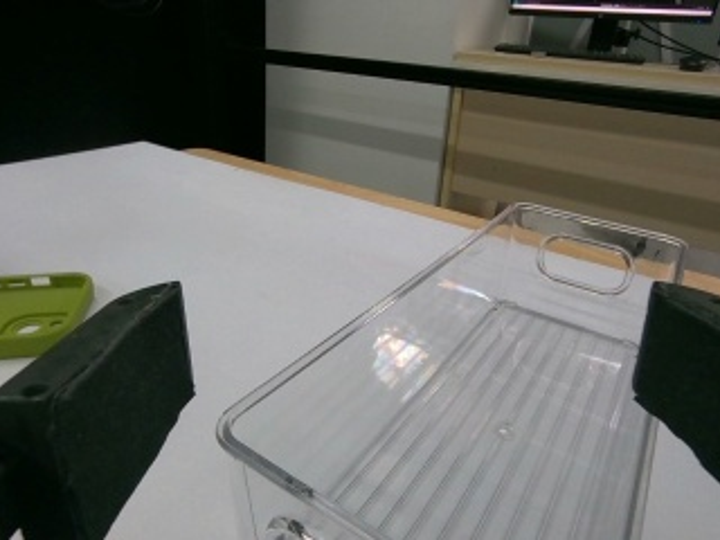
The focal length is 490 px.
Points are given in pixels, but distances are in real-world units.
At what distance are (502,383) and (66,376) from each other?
23.3 centimetres

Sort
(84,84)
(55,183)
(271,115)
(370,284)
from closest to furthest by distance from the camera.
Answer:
1. (370,284)
2. (55,183)
3. (84,84)
4. (271,115)

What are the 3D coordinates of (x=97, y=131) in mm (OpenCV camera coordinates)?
(-749, -396, 1401)

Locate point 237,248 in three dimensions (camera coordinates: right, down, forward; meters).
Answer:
(-0.099, -0.017, 0.399)

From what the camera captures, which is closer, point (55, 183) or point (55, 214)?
point (55, 214)

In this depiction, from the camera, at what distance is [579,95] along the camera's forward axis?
101.1 cm

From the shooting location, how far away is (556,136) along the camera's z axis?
1.360 m

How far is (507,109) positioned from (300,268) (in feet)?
4.051

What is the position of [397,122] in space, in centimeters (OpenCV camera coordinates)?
(12.3, -48.4, 160.2)

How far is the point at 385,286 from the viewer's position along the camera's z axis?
0.355m

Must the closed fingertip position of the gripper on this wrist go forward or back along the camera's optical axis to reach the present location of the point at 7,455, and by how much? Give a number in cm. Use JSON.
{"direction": "back", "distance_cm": 5.4}

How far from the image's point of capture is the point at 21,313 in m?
0.292

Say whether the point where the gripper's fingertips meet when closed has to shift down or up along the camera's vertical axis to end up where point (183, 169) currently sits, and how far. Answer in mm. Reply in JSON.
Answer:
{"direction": "up", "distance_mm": 129}

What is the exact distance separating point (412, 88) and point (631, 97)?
0.722m

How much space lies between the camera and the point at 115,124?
4.727 feet

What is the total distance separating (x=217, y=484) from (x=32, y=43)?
143.1 centimetres

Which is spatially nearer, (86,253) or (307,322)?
(307,322)

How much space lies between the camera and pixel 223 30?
150.0 centimetres

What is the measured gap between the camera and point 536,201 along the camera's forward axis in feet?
4.820

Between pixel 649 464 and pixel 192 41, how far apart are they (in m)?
1.666

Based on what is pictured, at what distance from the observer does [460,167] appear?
1565mm

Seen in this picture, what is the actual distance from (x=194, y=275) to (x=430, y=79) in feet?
3.252

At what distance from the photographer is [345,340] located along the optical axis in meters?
0.176

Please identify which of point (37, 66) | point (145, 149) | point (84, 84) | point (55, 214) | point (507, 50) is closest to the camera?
point (55, 214)

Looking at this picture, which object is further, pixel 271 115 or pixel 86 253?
pixel 271 115

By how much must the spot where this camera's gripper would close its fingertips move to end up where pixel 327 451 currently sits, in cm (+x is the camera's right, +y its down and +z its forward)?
(-2.3, 6.4, 7.7)

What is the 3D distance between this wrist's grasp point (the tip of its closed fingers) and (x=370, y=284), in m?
0.244
